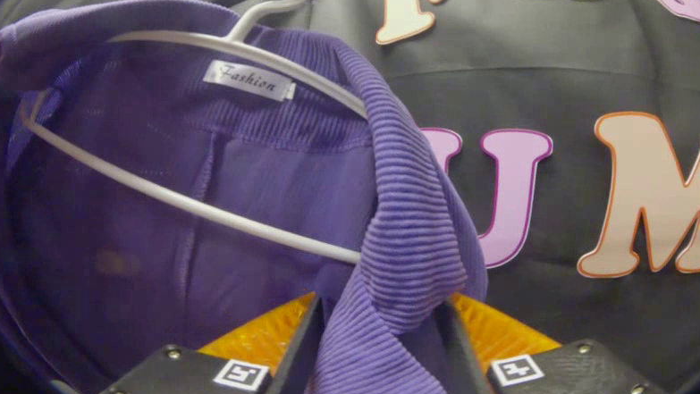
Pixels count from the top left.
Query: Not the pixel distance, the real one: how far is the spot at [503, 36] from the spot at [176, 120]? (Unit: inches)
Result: ~21.9 in
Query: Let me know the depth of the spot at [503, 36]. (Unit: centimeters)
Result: Estimated at 39.9 cm.
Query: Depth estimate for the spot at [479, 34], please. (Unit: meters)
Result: It's 0.431 m away.
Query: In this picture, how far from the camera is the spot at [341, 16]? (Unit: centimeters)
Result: Close to 67.5 cm.
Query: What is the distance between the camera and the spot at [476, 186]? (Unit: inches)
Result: 18.0 in.
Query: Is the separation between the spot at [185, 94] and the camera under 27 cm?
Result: yes
